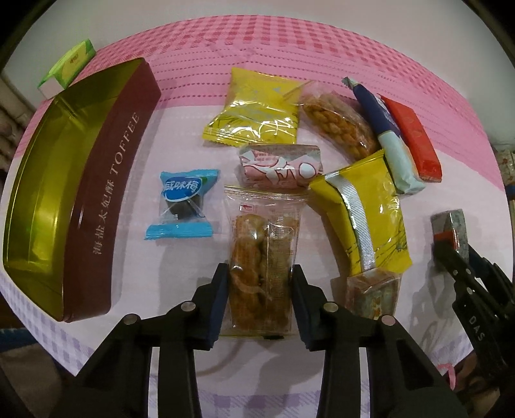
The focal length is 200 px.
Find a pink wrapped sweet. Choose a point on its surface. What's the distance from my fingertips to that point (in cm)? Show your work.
Where the fingertips would meet: pixel (258, 269), depth ≈ 13.1 cm
Pink wrapped sweet: pixel (280, 164), depth ≈ 10.9 cm
Ahead = object depth - fingertip depth = 10.9 - 13.1 = -2.2 cm
Right of the fingertips ≈ 1.3 cm
Down from the fingertips ≈ -6.5 cm
Total distance = sqrt(ahead^2 + right^2 + down^2) = sqrt((-2.2)^2 + 1.3^2 + (-6.5)^2) = 7.0 cm
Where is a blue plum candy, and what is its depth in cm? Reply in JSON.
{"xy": [182, 204], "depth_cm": 11.7}
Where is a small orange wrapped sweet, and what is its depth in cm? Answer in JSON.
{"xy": [373, 296], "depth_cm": 9.4}
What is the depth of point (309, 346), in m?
0.064
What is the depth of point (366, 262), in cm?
10.9
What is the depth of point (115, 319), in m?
0.111
